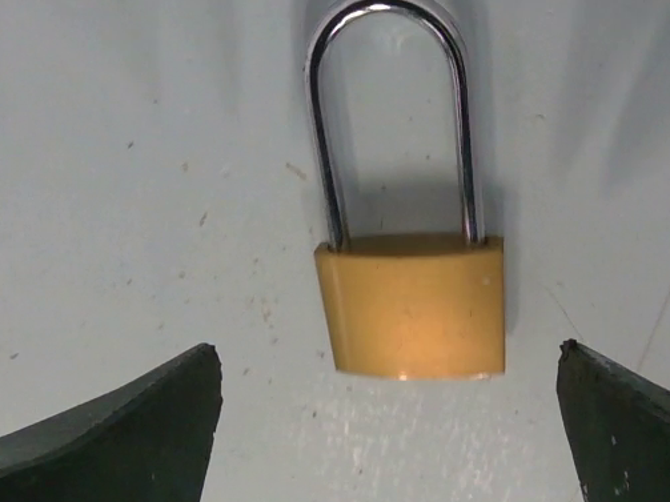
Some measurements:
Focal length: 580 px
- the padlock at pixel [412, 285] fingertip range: 27mm
